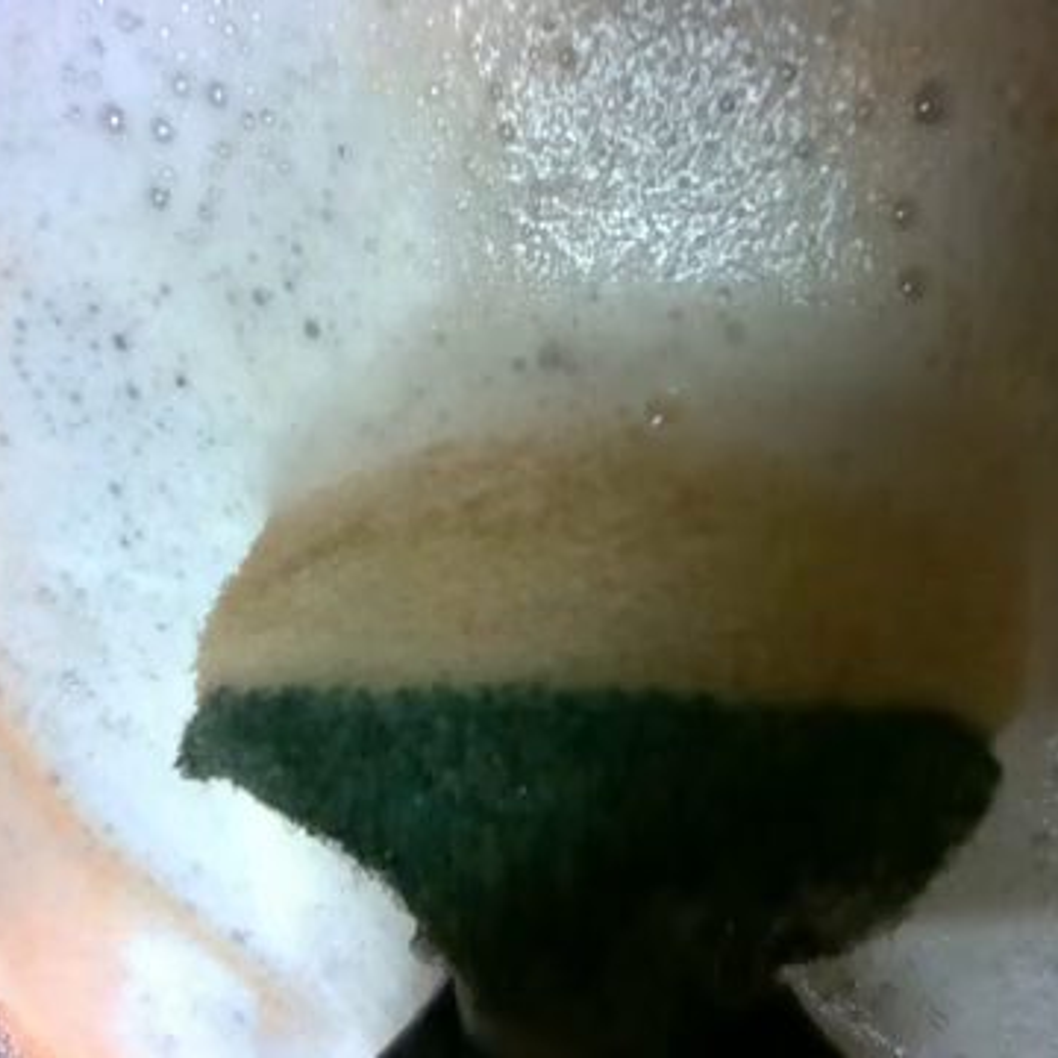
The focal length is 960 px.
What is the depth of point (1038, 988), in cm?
8.5
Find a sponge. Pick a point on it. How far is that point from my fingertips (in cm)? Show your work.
Where the fingertips would meet: at (609, 875), depth ≈ 9.5 cm
Sponge: at (609, 662), depth ≈ 7.3 cm
Forward = object depth - fingertip depth = 7.3 - 9.5 = -2.2 cm
Right of the fingertips ≈ 0.0 cm
Down from the fingertips ≈ -2.4 cm
Total distance = sqrt(forward^2 + right^2 + down^2) = sqrt((-2.2)^2 + 0.0^2 + (-2.4)^2) = 3.3 cm
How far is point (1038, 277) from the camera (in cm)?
6.0
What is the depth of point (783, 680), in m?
0.074
